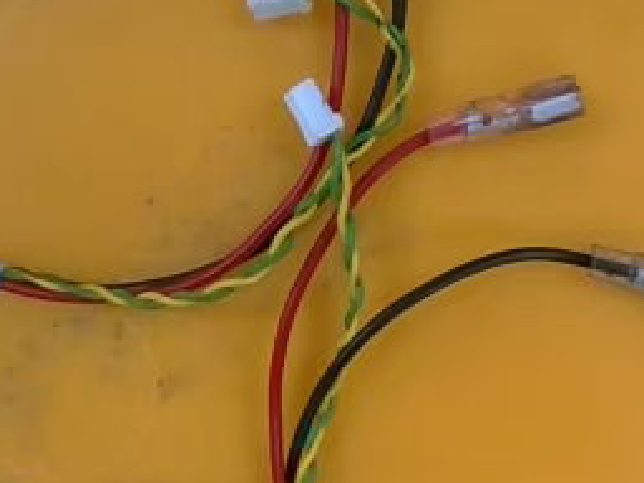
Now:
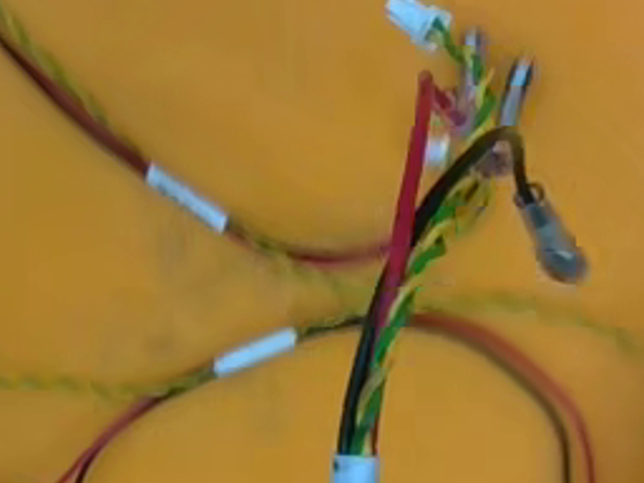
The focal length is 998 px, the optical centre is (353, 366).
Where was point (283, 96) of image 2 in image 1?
[17, 29]
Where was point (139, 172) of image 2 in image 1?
out of view
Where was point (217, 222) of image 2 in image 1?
out of view
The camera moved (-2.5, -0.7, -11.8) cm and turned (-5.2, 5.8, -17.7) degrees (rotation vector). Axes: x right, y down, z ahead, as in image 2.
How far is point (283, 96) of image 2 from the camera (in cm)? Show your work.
Same point in image 1: (17, 29)
Lens distortion: small
Without the rotation = (17, 29) rotated by (5.2, -5.8, 17.7) degrees = (30, -199)
Parallax in y = -199 - 96 = -295 px
Pixels from centre = -199 - 366 = -565 px
Depth = (focal length * move down - pixels from centre * move ahead) / parallax = (998 * (-0.7) - (-565) * (-11.8)) / (-295) = (-698.6 - 6667) / (-295) = -7365.6 / (-295) = 25.0 cm
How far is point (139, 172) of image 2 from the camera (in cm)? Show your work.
Same point in image 1: out of view, so can't triangulate
Depth ~ 25.4 cm
